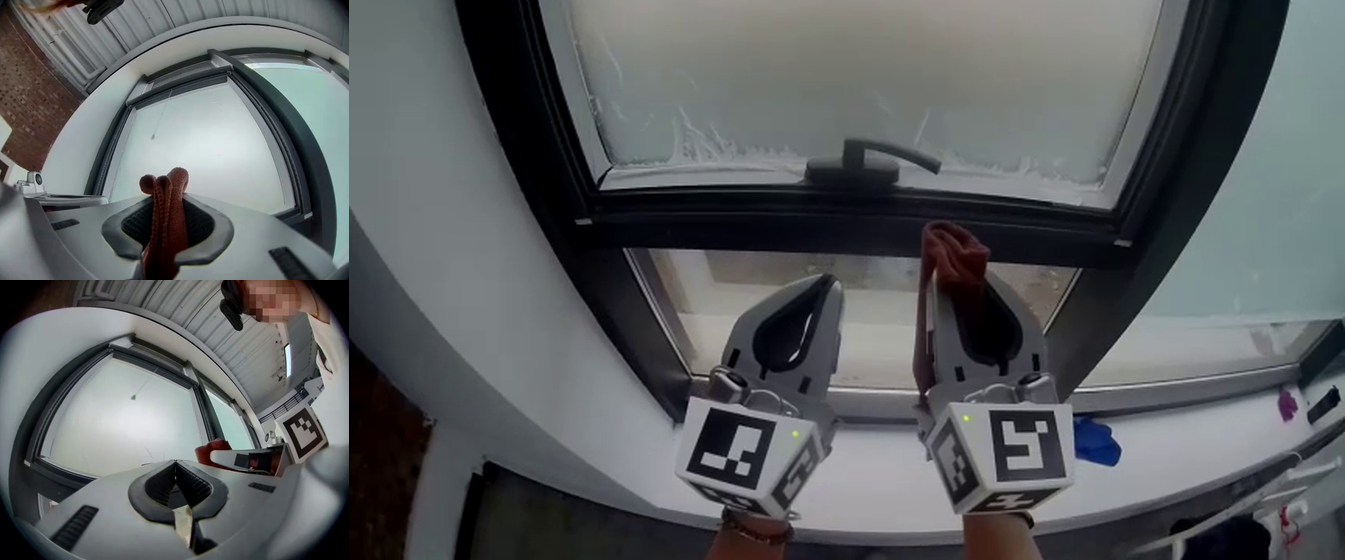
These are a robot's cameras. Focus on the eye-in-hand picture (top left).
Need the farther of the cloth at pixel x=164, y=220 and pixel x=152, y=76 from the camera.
pixel x=152, y=76
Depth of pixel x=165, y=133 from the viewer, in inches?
roughly 21.0 inches
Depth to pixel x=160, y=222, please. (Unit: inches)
roughly 2.6 inches
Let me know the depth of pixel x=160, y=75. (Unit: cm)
roughly 119.6 centimeters
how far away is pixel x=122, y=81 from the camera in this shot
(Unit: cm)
roughly 80.8 centimeters
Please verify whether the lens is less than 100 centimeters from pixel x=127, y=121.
yes
